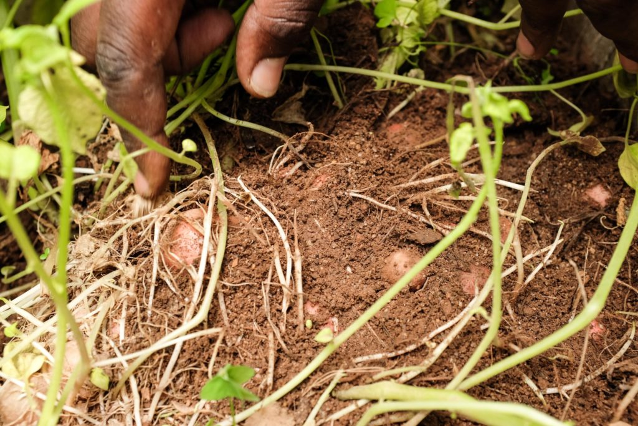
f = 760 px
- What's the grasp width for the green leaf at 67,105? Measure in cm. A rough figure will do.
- It's about 2 cm across.
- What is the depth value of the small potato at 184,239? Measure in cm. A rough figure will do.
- Close to 27 cm.
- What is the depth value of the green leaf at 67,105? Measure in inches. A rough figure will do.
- The green leaf at 67,105 sits about 9 in away.
